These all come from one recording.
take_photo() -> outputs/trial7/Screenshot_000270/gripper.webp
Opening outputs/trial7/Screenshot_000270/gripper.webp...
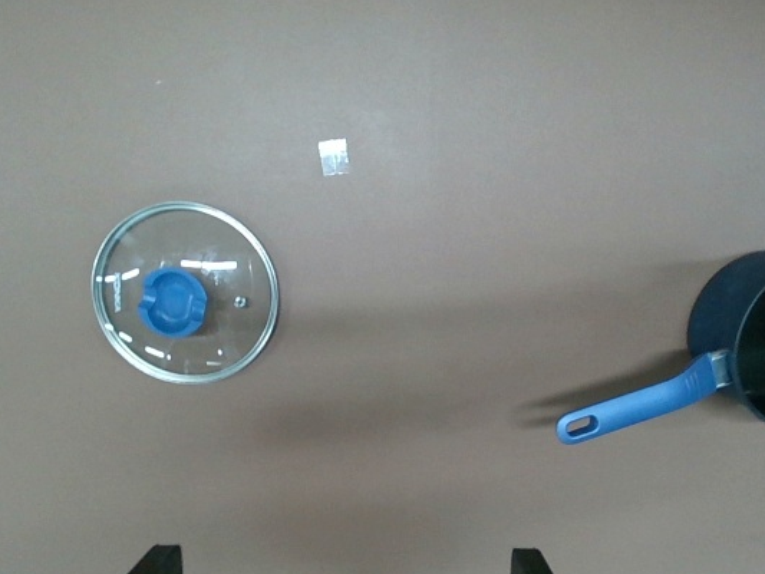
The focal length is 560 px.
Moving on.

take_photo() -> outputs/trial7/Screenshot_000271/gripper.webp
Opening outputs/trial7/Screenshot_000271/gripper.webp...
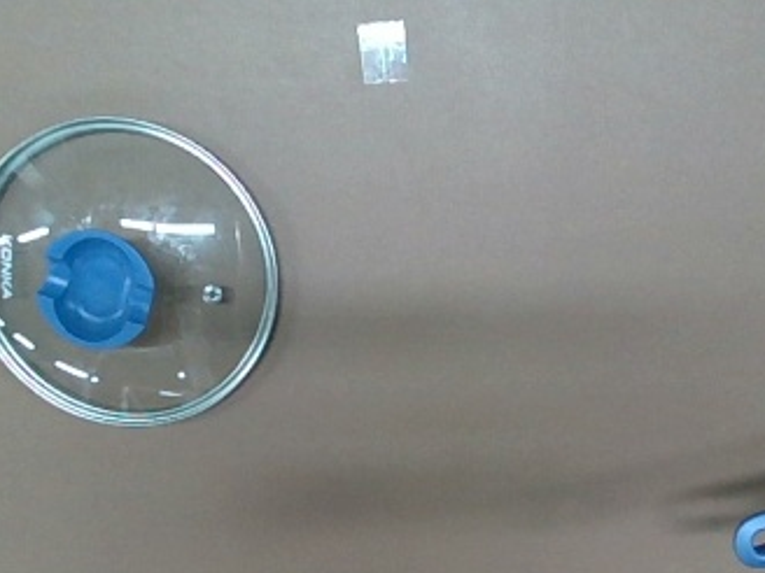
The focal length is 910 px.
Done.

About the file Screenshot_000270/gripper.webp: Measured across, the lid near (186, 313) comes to 16.7 cm.
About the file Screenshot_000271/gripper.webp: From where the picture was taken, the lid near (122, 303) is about 45.9 cm away.
